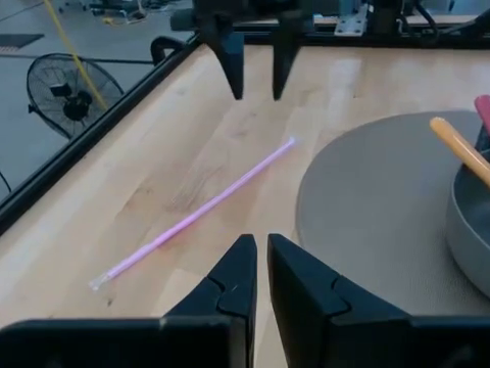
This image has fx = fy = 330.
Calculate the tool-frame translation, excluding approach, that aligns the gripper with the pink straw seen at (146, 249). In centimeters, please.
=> Move the gripper 9.0cm left and 11.3cm down.
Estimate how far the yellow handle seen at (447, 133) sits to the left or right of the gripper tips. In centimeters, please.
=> Looks like 17.3cm right.
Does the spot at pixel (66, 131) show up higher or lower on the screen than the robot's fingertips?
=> In the frame, the spot at pixel (66, 131) appears higher than the robot's fingertips.
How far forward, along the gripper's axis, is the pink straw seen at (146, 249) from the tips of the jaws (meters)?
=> 0.188m or so.
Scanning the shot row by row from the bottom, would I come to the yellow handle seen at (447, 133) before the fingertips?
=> No.
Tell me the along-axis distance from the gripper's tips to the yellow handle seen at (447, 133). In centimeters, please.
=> Around 17.7cm forward.
